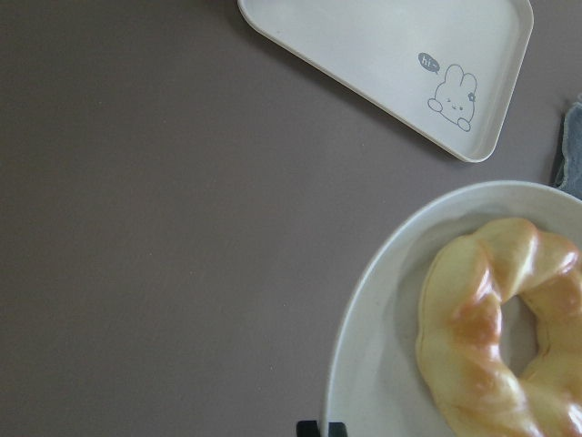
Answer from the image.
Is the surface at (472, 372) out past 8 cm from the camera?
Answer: yes
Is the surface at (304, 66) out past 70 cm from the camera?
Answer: no
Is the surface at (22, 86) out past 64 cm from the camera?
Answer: no
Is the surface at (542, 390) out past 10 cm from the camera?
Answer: yes
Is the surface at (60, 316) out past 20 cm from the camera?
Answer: yes
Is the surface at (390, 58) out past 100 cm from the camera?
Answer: no
